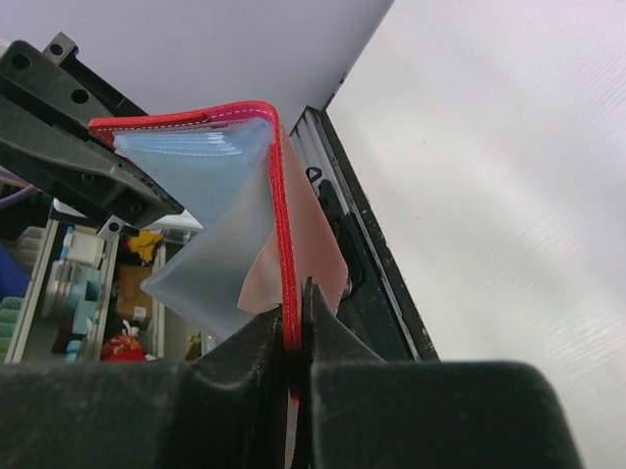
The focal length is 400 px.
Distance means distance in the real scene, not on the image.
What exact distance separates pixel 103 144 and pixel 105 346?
2.182 metres

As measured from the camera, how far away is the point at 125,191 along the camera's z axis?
22.0 cm

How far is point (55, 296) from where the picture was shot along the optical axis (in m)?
2.166

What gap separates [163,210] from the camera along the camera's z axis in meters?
0.217

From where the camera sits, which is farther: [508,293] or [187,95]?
[187,95]

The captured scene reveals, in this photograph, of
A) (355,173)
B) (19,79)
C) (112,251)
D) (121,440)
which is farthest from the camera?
(112,251)

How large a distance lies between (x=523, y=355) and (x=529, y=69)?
0.835 ft

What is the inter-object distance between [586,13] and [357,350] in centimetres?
38.9

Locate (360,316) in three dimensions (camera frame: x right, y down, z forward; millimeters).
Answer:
(59, 101, 490)

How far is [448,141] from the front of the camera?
0.430m

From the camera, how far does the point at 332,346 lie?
0.283 ft

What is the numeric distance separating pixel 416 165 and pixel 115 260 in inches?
94.03

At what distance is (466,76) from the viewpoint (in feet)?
1.403

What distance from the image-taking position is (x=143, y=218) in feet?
0.745

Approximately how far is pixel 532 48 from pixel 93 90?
368 millimetres

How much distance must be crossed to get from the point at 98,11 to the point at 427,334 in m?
0.612

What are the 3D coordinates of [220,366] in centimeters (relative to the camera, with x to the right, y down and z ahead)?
(-1.7, 2.5, 7.4)

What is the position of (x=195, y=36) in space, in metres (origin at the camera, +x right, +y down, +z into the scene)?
(-0.180, -0.306, 0.615)

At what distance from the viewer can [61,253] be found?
7.595 ft

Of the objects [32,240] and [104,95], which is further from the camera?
[32,240]

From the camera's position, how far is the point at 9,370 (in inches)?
1.36

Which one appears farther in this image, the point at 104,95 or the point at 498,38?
the point at 498,38

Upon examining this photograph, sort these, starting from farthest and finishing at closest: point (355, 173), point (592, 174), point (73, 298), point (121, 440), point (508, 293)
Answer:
1. point (73, 298)
2. point (355, 173)
3. point (508, 293)
4. point (592, 174)
5. point (121, 440)
